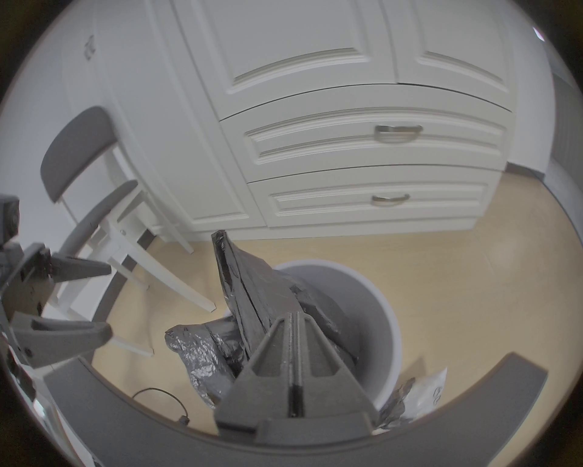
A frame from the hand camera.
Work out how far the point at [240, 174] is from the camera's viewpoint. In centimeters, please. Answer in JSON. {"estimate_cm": 41.5}
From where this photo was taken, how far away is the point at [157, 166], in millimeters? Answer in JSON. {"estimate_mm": 419}
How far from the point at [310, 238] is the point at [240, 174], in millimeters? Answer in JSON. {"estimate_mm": 328}
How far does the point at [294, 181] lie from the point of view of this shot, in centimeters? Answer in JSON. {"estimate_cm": 40.8}
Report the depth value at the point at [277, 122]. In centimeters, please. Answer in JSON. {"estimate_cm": 29.9}
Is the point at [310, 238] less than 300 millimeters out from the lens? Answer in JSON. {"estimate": false}
